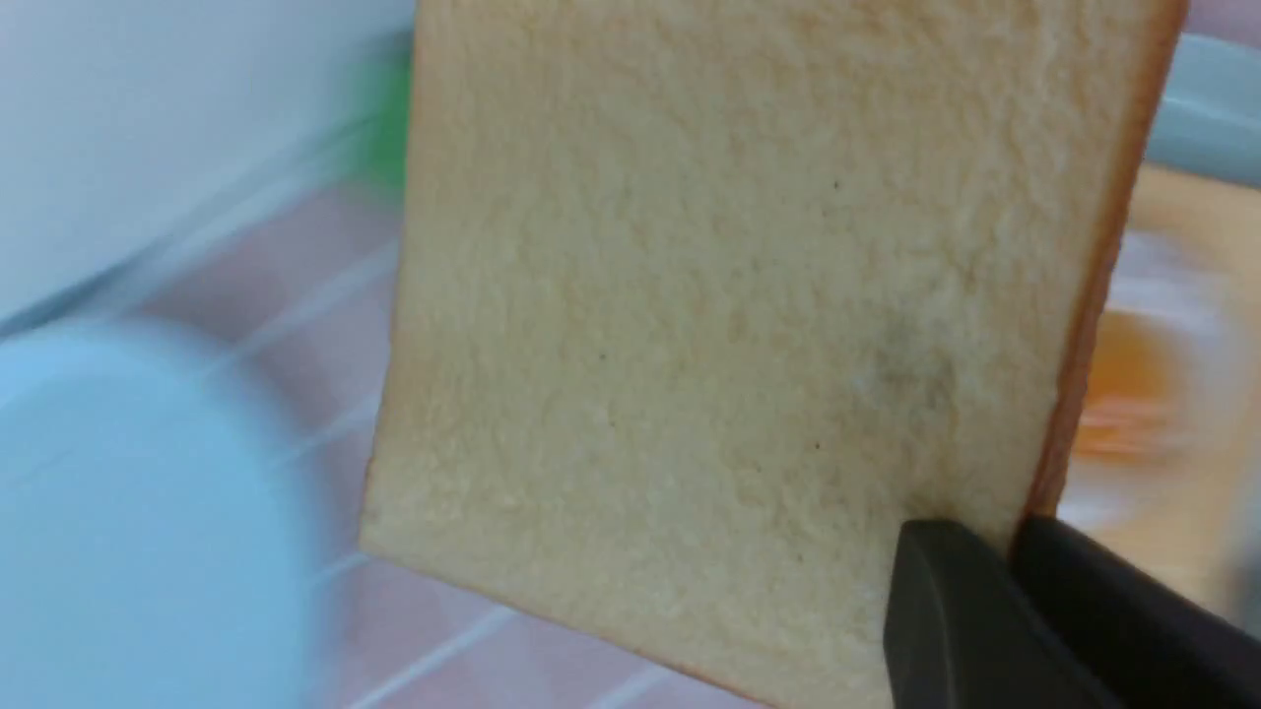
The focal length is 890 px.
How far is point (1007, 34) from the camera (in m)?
0.10
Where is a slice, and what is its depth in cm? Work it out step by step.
Location: (728, 296)
Edges: (398, 290), (1087, 366)
Size in the image = √((1087 − 398)² + (366 − 290)²) = 693 px
Physical size ≈ 9.3 cm
Distance from the camera = focal length × physical size ÷ size in the image = 890 × 9.3 ÷ 693 = 11.9 cm
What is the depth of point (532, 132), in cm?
12.5
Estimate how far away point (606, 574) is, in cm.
12.7
